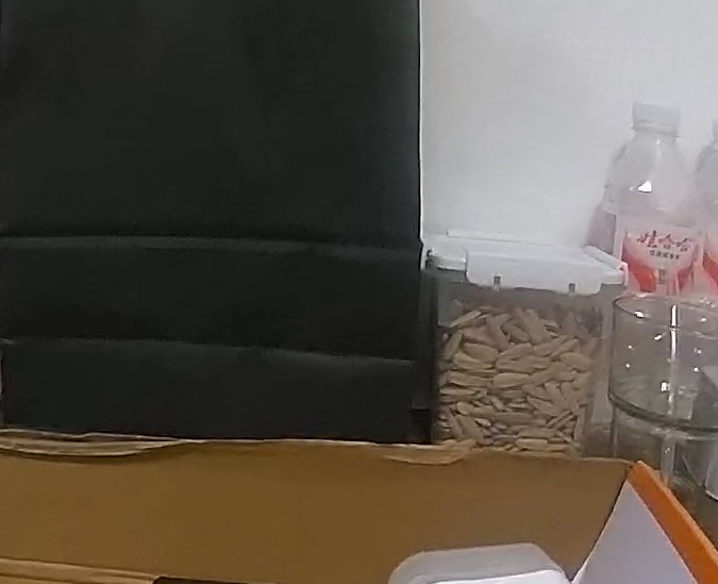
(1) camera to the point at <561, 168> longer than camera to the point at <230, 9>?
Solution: yes
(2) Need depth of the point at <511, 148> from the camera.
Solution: 0.537 meters
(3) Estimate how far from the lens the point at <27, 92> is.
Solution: 0.436 meters
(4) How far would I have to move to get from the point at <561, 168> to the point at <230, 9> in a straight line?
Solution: 0.245 meters
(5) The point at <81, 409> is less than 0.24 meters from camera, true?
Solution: no
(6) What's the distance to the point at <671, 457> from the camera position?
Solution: 0.422 meters
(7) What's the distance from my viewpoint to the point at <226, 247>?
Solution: 0.445 meters
